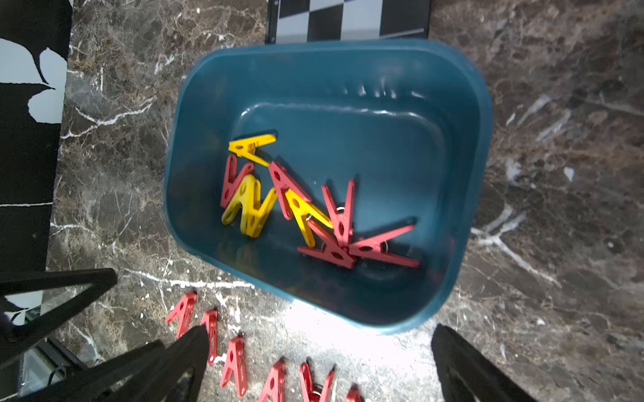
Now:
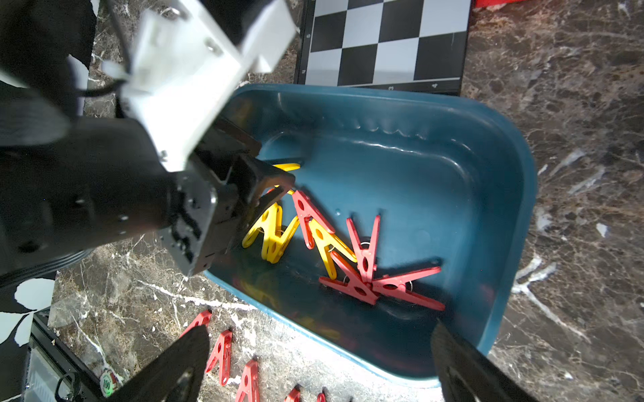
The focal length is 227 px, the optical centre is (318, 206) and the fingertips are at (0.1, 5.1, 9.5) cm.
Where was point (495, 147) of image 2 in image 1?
[456, 91]
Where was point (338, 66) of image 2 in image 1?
[306, 30]
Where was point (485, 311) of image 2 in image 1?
[448, 260]
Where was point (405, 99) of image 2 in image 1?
[368, 47]
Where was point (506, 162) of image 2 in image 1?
[467, 107]
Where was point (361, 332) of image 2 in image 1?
[342, 296]
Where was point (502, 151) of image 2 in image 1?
[462, 95]
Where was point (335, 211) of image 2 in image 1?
[311, 181]
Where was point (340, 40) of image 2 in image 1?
[307, 4]
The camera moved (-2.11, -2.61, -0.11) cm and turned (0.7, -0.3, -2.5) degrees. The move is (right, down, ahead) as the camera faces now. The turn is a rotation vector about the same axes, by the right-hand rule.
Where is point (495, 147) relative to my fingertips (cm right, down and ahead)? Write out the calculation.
In image 1: (456, 91)
Lens distortion: small, but non-square pixels can throw off triangulation
Depth ~ 13.5 cm
Right of the camera ~ 10.6 cm
Down from the camera ~ -3.3 cm
From the fingertips = (right, down, depth) - fingertips = (10.6, -3.3, 13.5) - (0.1, 5.1, 9.5) = (10.5, -8.4, 4.0) cm
Between the fingers? no
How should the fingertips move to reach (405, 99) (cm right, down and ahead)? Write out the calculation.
In image 1: (368, 47)
Lens distortion: small
With the camera's turn undone = (368, 47) rotated by (-0.7, 0.3, 2.5) degrees = (376, 53)
Shift in y = 53 - 99 = -46 px
Pixels from centre = 53 - 206 = -153 px
Depth = (focal length * move down - pixels from centre * move ahead) / shift = (227 * (-2.61) - (-153) * (-0.11)) / (-46) = (-592.47 - 16.83) / (-46) = -609.3 / (-46) = 13.2 cm
Right of the camera ~ 5.1 cm
Down from the camera ~ -5.8 cm
From the fingertips = (right, down, depth) - fingertips = (5.1, -5.8, 13.2) - (0.1, 5.1, 9.5) = (5.0, -10.9, 3.7) cm
Between the fingers? no
